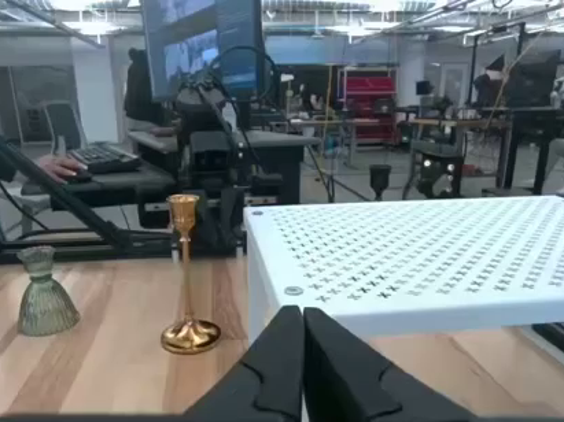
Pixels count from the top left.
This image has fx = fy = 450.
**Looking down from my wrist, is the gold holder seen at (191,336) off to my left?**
Yes.

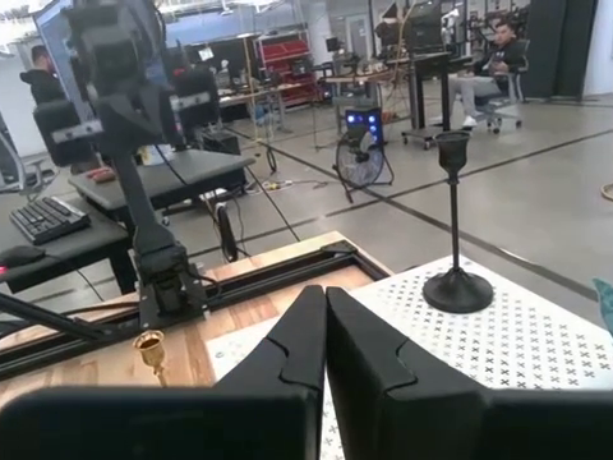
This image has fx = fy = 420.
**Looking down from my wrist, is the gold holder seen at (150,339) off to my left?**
Yes.

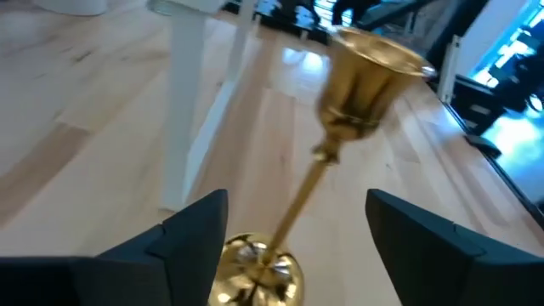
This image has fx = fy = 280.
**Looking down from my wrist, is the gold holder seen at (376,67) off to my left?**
No.

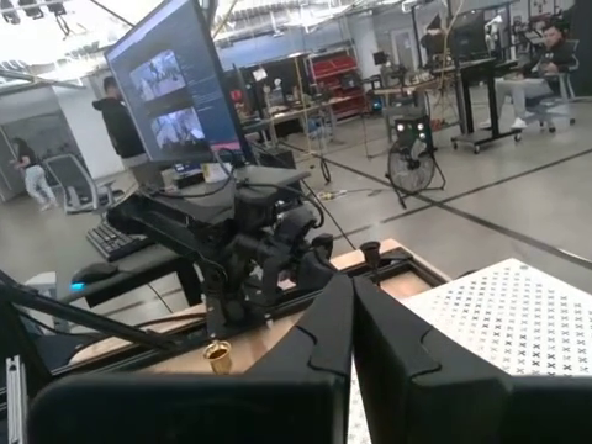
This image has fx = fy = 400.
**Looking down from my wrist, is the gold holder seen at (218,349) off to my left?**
Yes.

